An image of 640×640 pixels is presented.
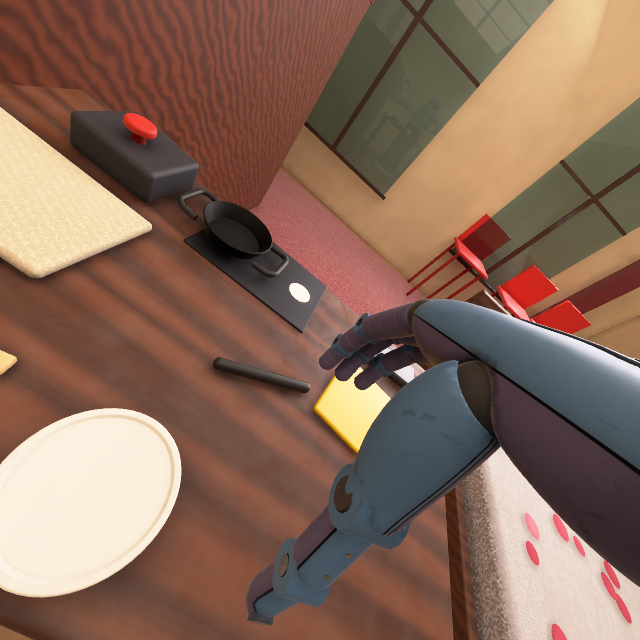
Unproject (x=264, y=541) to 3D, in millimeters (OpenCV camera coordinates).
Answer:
(-51, 204, 255)

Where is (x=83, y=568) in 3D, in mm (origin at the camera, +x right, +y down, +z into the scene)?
(-139, 146, 162)

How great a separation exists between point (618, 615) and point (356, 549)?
2042 mm

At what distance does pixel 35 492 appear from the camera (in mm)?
167

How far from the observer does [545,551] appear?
1127 millimetres

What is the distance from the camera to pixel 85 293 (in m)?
0.283

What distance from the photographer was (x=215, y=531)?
0.238m

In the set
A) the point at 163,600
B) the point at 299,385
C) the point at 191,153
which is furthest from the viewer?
the point at 191,153

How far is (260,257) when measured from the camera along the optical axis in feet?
1.556

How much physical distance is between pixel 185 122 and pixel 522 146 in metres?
2.589

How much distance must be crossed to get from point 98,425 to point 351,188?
9.694 feet

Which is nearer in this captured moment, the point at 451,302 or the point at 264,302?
the point at 451,302

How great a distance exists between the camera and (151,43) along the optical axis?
1.919 feet

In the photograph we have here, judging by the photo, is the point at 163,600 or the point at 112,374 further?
the point at 112,374

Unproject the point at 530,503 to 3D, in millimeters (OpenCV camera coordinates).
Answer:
(960, 837, 1260)

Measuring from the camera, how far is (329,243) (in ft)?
8.044

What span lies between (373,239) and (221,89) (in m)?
2.310

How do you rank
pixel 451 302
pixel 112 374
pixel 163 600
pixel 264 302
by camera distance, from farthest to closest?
pixel 264 302
pixel 112 374
pixel 163 600
pixel 451 302

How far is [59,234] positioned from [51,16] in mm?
430

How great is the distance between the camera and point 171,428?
26.1 cm

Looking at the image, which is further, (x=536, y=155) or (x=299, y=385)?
(x=536, y=155)

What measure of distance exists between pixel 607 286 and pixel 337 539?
11.484ft

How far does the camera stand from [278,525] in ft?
0.882
